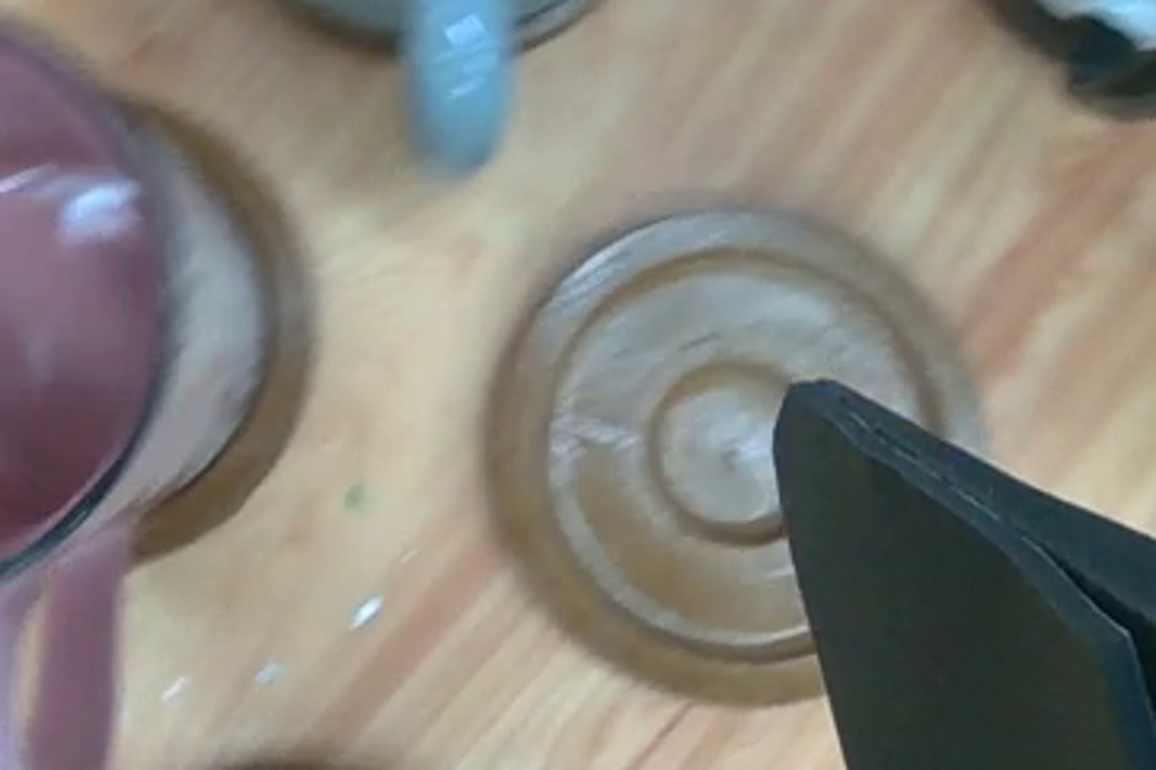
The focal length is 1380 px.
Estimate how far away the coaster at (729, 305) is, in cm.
30.9
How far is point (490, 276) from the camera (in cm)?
32.1
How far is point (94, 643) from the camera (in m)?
0.26
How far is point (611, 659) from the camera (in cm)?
30.2
